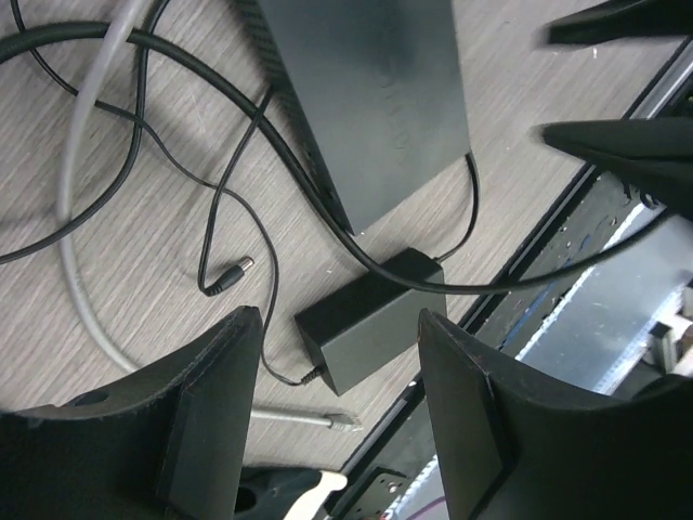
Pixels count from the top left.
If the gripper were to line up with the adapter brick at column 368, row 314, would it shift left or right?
right

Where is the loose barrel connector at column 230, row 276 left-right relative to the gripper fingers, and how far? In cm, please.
left 6.2

